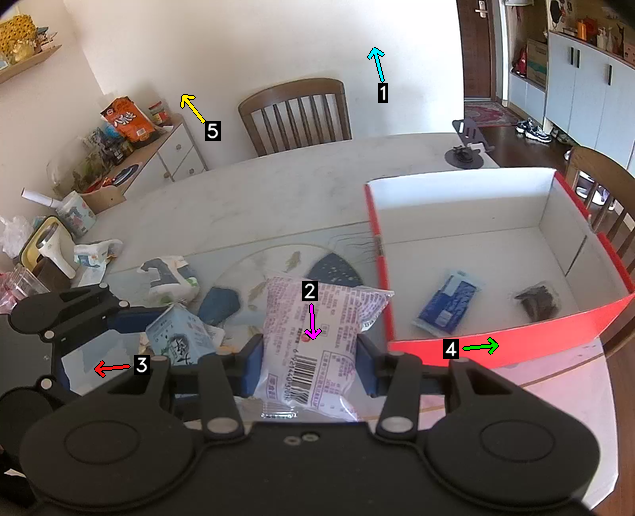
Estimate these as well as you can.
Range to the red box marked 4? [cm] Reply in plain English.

The red box marked 4 has a depth from the camera of 21.0 centimeters.

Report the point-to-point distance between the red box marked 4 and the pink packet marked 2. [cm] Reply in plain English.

The 3D distance between the red box marked 4 and the pink packet marked 2 comes to 17.6 centimeters.

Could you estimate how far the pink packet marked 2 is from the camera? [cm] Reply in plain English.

The range from the camera to the pink packet marked 2 is 13.4 centimeters.

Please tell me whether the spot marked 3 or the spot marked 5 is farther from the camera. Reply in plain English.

Between the spot marked 3 and the spot marked 5, the one lying at greater depth is the spot marked 5.

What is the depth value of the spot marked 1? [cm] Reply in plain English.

The camera's distance to the spot marked 1 comes out to 93.8 centimeters.

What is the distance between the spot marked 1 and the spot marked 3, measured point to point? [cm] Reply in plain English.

The spot marked 1 and the spot marked 3 sit about 135.9 centimeters from each other.

